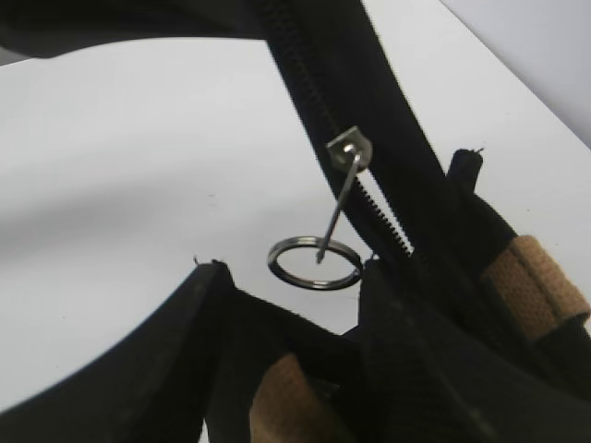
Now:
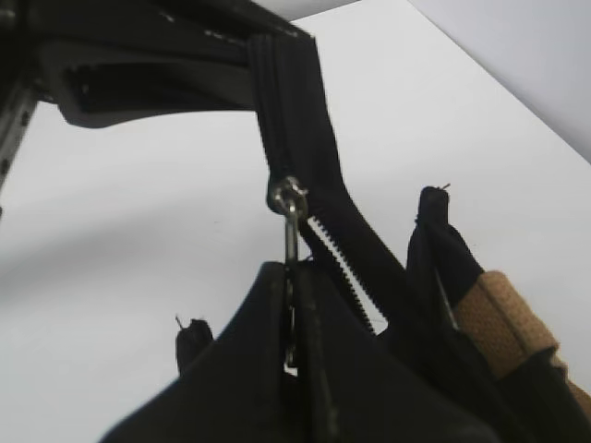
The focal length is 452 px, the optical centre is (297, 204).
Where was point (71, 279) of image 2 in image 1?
[70, 244]
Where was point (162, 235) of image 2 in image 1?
[165, 206]
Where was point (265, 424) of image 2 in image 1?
on the gripper
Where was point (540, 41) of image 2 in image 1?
[558, 29]
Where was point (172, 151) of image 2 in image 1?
[177, 122]
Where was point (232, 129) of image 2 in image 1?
[239, 103]
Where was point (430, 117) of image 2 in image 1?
[443, 101]
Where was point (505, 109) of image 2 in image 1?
[519, 97]
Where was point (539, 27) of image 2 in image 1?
[558, 15]
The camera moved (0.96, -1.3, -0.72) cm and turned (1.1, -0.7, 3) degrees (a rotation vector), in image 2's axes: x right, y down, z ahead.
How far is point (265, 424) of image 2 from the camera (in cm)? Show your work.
Same point in image 1: it moves with the camera, so can't triangulate
Depth: about 5.7 cm
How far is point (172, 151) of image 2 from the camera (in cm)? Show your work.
Same point in image 1: (177, 122)
Lens distortion: small
Corrected for the turn = (177, 122) rotated by (-1.1, 0.7, -3) degrees = (179, 137)
Shift in y = 137 - 151 = -14 px
Pixels from centre = 137 - 204 = -67 px
Depth = (focal length * move down - pixels from centre * move ahead) / shift = (452 * (-1.3) - (-67) * (-0.72)) / (-14) = (-587.6 - 48.24) / (-14) = -635.84 / (-14) = 45.4 cm
